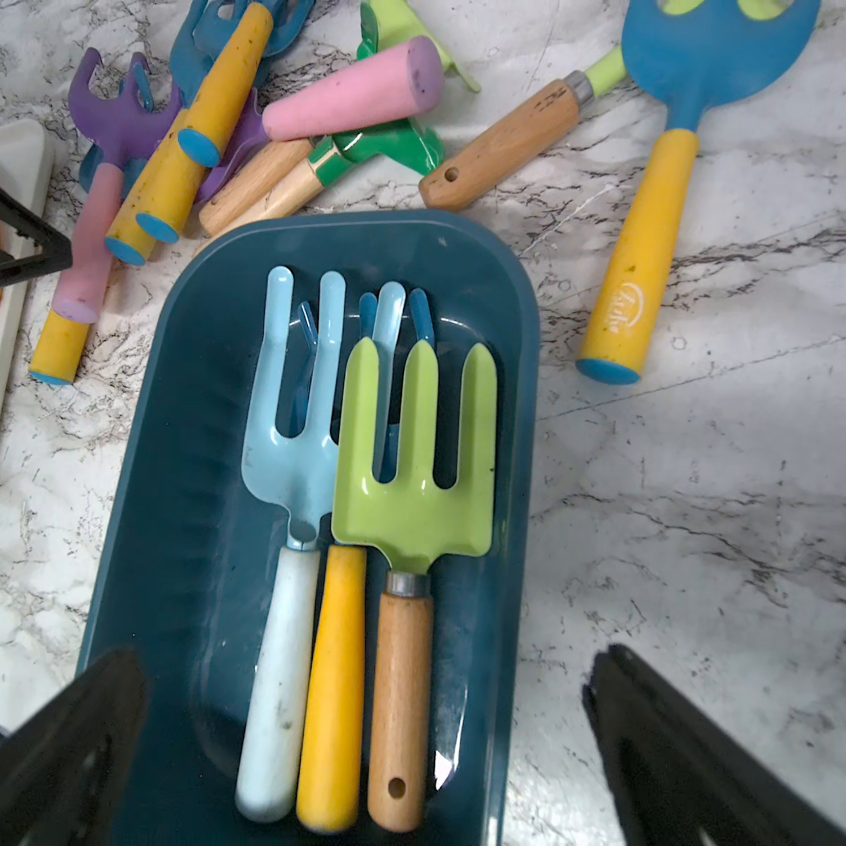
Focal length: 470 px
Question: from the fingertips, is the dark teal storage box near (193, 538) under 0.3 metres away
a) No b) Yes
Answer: b)

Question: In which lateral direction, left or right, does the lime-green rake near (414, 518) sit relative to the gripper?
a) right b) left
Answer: a)

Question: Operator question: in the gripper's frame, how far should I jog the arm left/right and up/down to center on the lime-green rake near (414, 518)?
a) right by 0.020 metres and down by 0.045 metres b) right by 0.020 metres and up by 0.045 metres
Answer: a)

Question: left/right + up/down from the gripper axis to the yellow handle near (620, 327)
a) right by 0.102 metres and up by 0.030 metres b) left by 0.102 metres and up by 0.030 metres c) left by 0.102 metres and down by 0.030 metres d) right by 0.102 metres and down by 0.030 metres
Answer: a)

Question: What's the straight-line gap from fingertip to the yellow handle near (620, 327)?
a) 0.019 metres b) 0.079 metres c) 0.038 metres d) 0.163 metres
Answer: d)

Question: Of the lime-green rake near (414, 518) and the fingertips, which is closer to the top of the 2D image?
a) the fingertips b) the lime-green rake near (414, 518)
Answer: b)

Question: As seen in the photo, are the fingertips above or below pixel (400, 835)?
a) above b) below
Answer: a)

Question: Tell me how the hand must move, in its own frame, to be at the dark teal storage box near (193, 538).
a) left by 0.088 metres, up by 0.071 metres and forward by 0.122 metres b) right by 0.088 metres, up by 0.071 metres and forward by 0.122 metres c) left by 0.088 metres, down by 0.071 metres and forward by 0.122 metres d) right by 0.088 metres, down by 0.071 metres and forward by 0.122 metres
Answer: c)

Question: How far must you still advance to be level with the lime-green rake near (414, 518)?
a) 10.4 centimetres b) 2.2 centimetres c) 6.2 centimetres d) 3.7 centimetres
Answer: a)

